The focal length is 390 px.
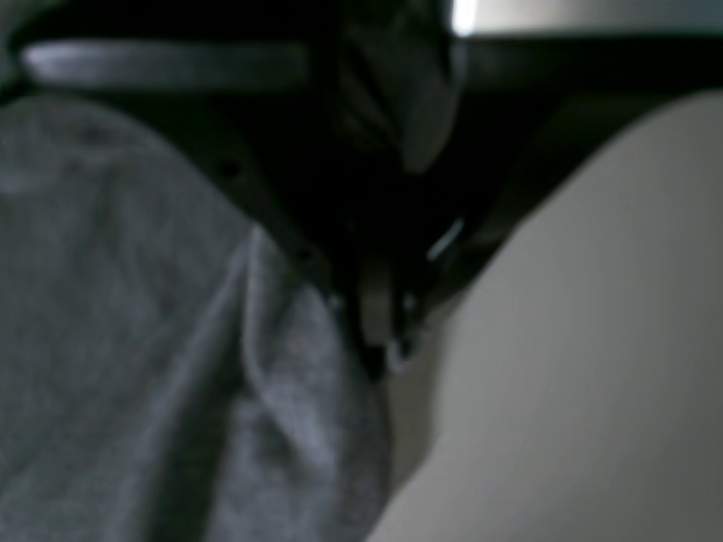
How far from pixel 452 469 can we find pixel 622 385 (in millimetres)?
57

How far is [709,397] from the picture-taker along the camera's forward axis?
0.377ft

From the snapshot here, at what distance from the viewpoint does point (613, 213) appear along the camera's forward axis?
11.3 cm

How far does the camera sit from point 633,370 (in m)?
0.116

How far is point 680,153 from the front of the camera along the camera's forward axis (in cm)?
11.1

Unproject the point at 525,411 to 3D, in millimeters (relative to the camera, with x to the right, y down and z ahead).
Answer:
(50, 43, 118)

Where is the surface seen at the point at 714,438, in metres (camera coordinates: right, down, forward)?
(0.106, 0.051, 0.116)

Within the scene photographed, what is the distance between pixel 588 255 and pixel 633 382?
4.1 cm

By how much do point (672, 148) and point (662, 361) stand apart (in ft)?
0.205

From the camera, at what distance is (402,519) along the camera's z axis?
0.123 metres

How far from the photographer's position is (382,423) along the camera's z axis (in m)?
0.121

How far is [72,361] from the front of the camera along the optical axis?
13.6 centimetres

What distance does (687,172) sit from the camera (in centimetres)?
11.1
